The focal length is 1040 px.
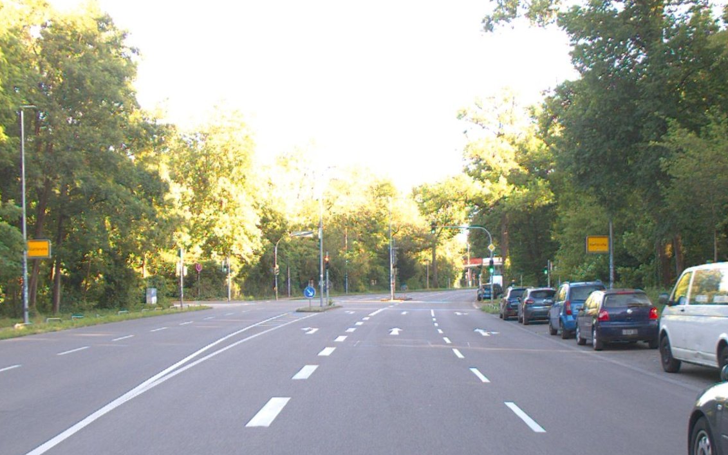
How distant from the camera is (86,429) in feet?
36.4

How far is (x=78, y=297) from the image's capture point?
62364 mm

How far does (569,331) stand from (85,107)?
1209 inches

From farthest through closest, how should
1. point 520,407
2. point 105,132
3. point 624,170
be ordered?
point 105,132, point 624,170, point 520,407

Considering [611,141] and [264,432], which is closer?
[264,432]

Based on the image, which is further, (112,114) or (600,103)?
(112,114)

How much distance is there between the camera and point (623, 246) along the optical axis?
174 ft

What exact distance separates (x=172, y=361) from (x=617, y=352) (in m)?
10.6

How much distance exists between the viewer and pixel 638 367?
2036 centimetres

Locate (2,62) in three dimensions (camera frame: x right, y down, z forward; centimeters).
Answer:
(-1282, -557, 3743)

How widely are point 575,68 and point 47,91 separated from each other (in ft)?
80.5

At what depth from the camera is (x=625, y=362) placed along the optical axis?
21.3 meters

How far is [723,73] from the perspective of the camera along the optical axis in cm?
3950

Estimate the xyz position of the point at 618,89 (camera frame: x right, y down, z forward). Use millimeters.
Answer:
(9778, -5066, 40094)

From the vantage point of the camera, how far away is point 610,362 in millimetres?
21399

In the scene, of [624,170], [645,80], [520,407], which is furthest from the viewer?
[624,170]

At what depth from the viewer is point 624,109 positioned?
4196 centimetres

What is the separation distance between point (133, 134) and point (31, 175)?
10.5 m

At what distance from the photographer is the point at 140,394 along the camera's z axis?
577 inches

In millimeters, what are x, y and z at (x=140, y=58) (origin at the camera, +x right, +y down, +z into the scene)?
(-11842, -8527, 55703)

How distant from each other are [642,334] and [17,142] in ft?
102

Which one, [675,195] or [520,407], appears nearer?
[520,407]

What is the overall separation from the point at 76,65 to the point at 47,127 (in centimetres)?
664
